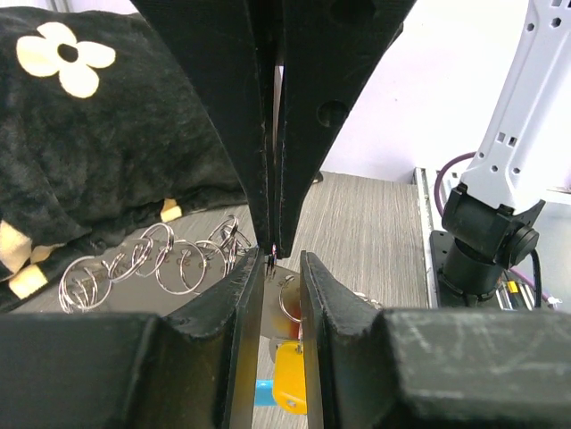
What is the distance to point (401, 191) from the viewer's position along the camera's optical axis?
2.080ft

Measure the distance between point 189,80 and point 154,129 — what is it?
411 millimetres

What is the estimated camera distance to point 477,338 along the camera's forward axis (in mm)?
33

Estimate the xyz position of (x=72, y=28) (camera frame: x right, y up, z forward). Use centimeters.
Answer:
(-26.6, 23.4, 43.2)

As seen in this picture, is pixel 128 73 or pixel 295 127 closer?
pixel 295 127

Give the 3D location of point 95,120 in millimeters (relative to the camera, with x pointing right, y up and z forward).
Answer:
(-226, 113, 411)

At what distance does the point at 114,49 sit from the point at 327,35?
0.477 metres

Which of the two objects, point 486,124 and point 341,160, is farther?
point 341,160

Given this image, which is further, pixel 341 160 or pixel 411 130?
pixel 341 160

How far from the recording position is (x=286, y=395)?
175 millimetres

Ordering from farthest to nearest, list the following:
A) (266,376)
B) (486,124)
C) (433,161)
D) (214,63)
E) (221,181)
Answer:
(433,161)
(486,124)
(221,181)
(266,376)
(214,63)

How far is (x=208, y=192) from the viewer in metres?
0.565

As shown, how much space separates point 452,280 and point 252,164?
39.5 centimetres

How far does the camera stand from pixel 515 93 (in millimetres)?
293

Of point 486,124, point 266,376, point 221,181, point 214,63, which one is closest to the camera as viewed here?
point 214,63

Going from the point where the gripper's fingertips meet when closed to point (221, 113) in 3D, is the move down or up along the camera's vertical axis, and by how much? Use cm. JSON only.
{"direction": "up", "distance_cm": 4.4}

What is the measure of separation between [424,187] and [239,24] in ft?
2.097

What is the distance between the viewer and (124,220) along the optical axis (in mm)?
497

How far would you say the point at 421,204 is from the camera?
0.603 metres

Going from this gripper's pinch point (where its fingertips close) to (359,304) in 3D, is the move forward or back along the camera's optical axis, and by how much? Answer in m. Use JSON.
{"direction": "back", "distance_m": 0.061}

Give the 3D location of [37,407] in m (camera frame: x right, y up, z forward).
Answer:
(-0.021, -0.016, 0.029)

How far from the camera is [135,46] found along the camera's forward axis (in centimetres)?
46.5

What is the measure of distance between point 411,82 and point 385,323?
671mm

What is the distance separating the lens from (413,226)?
0.551 m

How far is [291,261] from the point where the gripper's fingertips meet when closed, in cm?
33.4

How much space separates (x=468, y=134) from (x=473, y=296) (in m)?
0.361

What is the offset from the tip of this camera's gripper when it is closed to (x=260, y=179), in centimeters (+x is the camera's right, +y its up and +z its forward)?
(-0.6, 2.9, -3.4)
